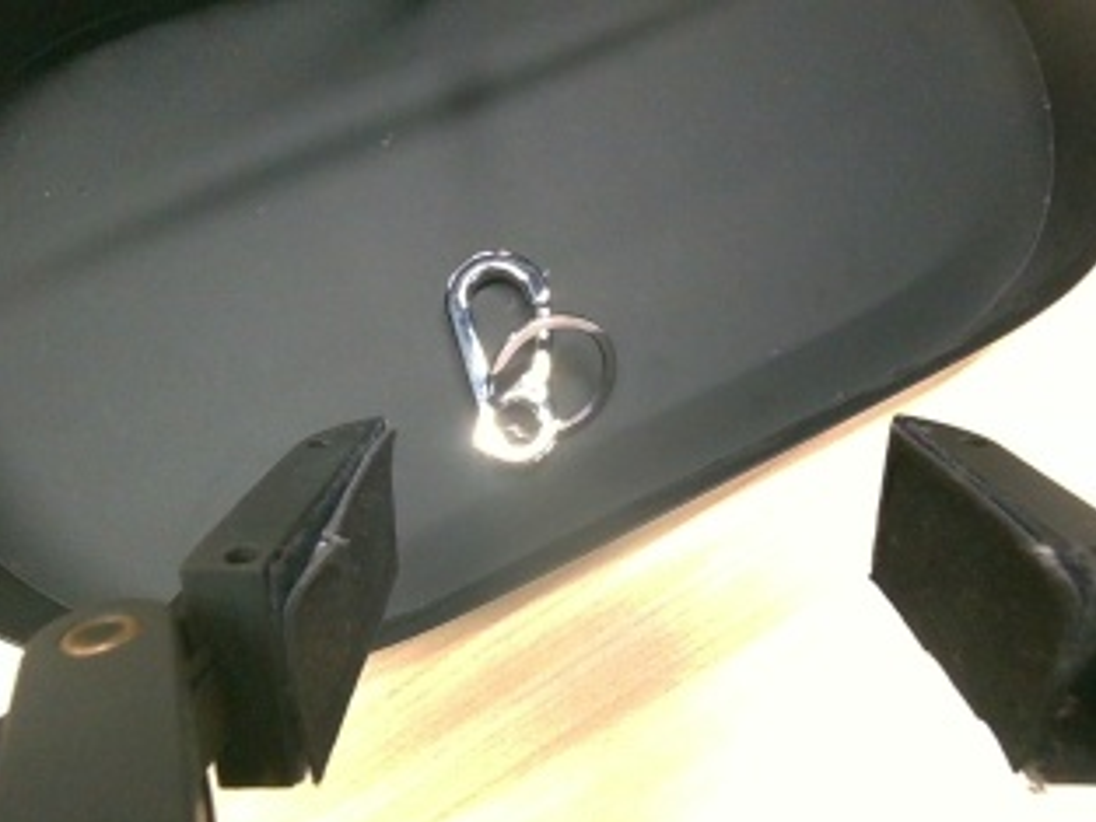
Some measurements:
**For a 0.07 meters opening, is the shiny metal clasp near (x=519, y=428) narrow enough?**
yes

